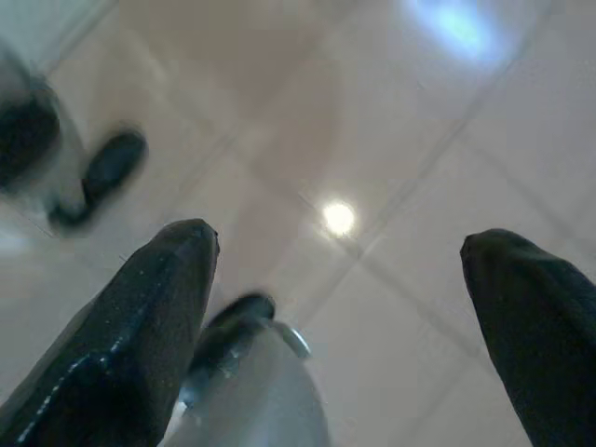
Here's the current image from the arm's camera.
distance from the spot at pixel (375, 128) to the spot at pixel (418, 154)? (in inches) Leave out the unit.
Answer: 3.5
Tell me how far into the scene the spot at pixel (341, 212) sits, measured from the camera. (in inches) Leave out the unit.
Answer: 25.3
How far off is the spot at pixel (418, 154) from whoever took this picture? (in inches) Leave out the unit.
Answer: 26.0
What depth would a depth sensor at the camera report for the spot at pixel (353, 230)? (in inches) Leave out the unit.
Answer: 25.4
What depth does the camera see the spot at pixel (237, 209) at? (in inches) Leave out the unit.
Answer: 24.5
